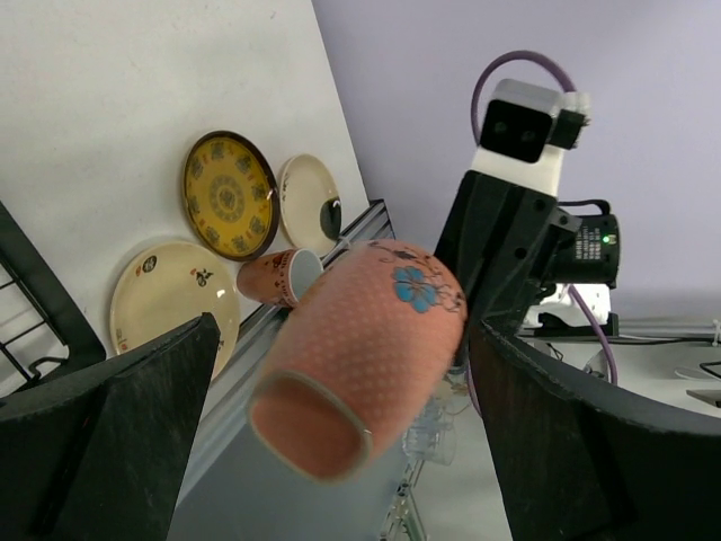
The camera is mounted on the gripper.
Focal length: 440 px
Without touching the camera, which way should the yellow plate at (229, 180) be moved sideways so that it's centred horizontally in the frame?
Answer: right
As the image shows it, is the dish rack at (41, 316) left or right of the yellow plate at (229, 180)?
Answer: left
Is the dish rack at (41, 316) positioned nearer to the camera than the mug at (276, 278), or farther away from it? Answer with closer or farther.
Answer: closer
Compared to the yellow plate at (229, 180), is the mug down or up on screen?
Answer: down
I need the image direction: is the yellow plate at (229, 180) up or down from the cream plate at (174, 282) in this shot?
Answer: up
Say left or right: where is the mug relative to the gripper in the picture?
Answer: left
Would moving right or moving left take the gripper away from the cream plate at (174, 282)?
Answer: right
